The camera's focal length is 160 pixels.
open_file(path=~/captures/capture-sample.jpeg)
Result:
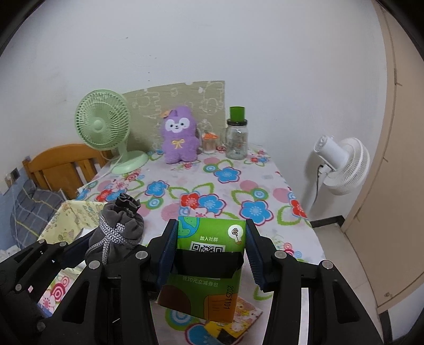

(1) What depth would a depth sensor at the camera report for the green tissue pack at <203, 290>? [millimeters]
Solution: 87
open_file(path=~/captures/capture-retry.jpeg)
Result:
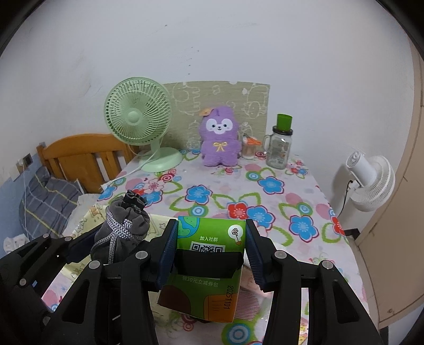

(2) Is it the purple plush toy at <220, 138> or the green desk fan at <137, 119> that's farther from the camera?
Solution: purple plush toy
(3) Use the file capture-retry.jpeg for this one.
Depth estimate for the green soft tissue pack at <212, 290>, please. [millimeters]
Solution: 87
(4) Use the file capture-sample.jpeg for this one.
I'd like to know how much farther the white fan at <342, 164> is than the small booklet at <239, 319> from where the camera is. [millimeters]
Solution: 396
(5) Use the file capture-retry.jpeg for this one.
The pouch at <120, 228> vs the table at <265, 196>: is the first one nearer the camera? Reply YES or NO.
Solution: YES
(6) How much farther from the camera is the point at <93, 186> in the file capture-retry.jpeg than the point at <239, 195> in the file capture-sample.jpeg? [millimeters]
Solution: 396
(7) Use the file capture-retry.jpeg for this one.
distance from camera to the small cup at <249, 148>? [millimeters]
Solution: 590
